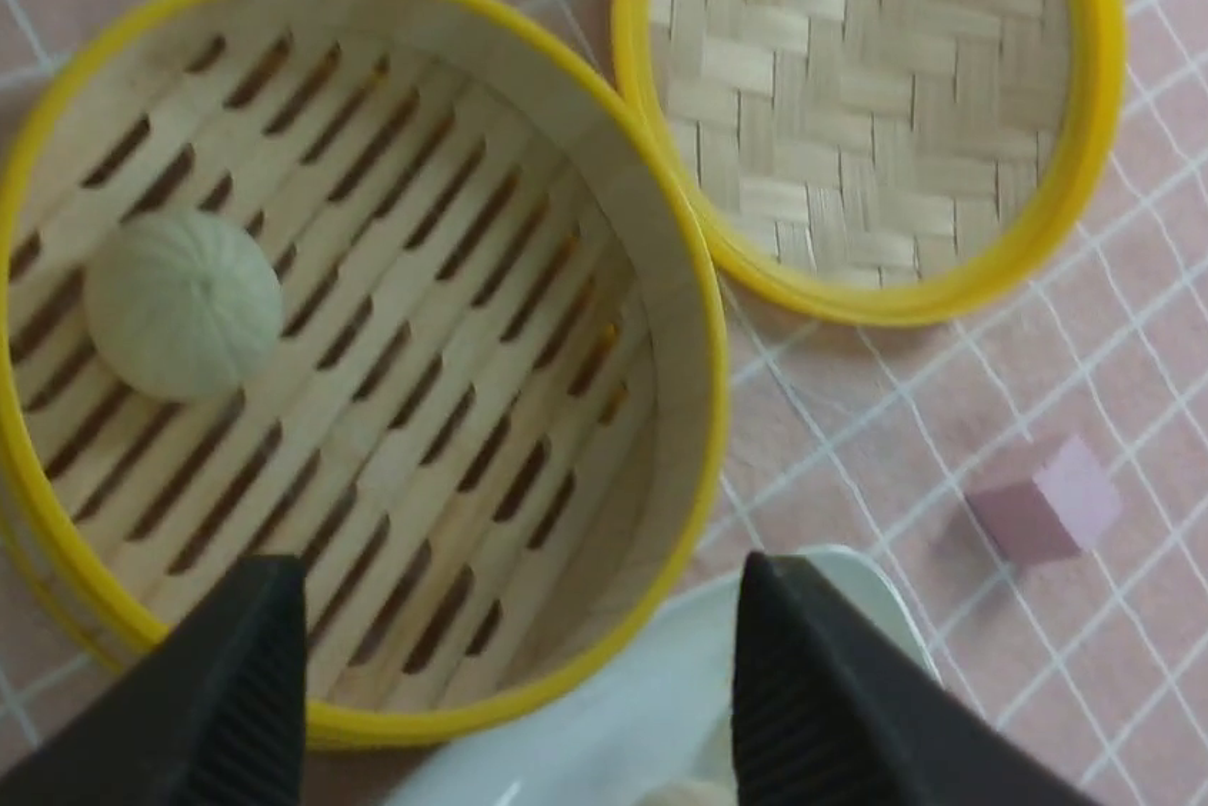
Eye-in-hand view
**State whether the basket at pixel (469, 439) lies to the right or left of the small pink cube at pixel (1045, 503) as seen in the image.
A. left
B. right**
A

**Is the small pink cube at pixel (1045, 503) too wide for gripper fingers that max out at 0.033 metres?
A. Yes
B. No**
A

